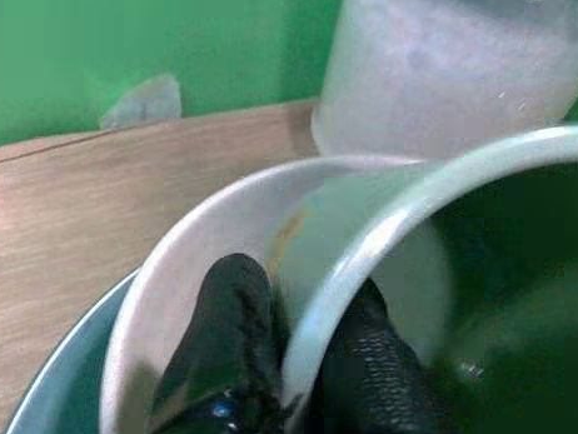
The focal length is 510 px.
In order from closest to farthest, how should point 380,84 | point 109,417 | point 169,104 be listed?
point 109,417 → point 380,84 → point 169,104

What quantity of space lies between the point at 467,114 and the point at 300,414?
0.534 ft

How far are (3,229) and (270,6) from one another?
0.158 metres

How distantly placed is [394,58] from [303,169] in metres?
0.070

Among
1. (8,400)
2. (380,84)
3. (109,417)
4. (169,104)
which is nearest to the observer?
(109,417)

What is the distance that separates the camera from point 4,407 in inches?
6.18

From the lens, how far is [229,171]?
24.5 centimetres

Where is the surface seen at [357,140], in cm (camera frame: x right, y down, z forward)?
(3.0, -3.3, 22.7)

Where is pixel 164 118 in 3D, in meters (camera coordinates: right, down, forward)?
(-0.065, -0.051, 0.260)

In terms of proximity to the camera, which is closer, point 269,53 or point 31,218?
point 31,218

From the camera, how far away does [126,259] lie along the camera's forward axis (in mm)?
203

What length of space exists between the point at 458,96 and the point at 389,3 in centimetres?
4.3

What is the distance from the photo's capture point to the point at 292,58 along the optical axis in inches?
10.47

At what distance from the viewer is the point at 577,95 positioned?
0.203 metres

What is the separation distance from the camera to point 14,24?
8.08 inches

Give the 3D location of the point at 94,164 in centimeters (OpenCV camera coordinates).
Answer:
(-9.3, -2.5, 23.6)

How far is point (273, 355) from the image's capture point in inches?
2.36

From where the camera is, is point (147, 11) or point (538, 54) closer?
point (538, 54)

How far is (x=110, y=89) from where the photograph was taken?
240 mm

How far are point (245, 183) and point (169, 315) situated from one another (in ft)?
0.144

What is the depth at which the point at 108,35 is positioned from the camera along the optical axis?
223mm

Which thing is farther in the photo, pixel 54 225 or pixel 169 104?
pixel 169 104

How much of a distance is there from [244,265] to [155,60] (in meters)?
0.189
